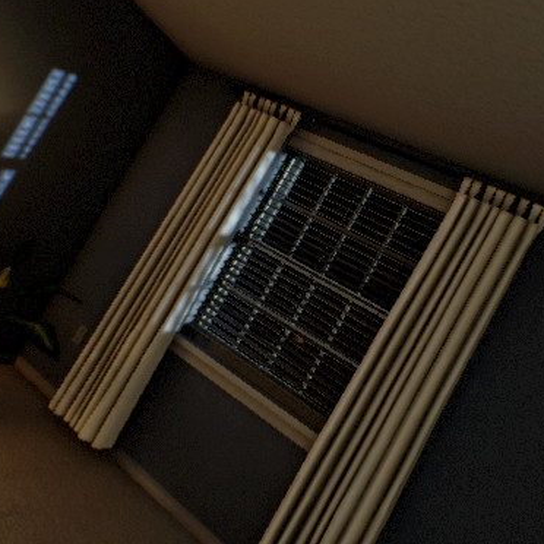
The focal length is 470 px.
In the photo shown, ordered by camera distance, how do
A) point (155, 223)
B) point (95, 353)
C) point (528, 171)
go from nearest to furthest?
point (528, 171) < point (95, 353) < point (155, 223)

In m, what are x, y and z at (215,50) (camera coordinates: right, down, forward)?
(-0.33, -1.39, 2.96)

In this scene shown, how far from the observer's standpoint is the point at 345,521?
2162mm

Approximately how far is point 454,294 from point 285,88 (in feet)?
5.37

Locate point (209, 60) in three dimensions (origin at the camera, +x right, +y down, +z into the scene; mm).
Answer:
(-400, -1432, 3213)

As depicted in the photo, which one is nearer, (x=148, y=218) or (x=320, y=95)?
(x=320, y=95)

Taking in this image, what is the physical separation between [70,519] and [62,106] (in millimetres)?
2261

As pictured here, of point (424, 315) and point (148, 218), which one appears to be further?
point (148, 218)

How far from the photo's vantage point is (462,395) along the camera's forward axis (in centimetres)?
222

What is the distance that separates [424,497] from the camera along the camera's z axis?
86.9 inches

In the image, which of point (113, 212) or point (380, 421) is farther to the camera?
point (113, 212)

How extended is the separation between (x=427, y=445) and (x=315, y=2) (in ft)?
6.74

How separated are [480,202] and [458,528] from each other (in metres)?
1.57

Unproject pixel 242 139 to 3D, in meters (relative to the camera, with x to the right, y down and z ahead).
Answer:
(-0.17, -0.83, 2.96)

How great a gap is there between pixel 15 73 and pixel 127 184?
0.99 meters

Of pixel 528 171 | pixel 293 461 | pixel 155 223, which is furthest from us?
pixel 155 223

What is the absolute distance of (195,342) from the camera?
2975 mm

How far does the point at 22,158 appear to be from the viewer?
9.62ft

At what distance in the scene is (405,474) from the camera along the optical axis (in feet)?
6.88

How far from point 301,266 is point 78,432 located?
1.76 m

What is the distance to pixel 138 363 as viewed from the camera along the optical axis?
2.86 meters

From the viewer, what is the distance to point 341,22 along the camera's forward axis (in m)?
1.83

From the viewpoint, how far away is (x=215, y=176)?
2945mm
